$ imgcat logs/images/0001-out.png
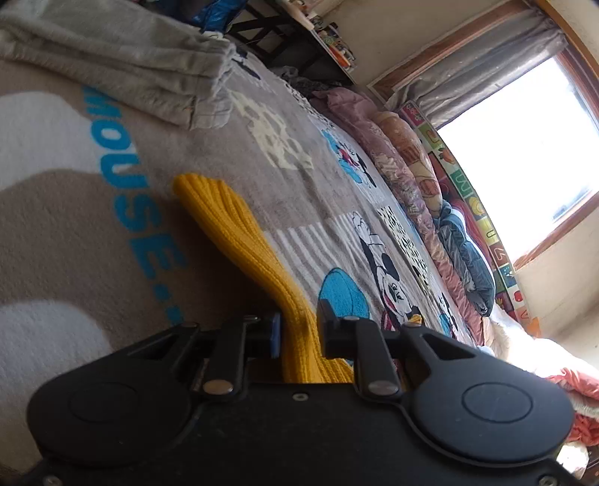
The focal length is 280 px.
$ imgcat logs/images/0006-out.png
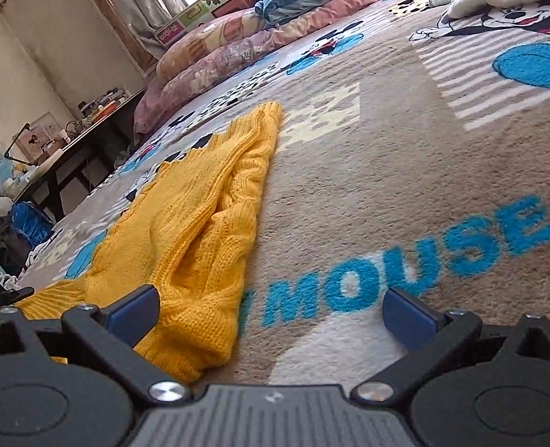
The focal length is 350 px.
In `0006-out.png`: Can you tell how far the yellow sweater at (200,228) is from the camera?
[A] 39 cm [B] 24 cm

[B]

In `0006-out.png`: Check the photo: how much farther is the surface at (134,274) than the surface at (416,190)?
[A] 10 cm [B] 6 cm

[A]

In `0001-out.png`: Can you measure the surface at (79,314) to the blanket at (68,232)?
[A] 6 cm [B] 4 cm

[B]

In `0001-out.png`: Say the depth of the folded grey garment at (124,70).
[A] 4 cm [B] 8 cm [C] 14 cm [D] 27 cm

[C]

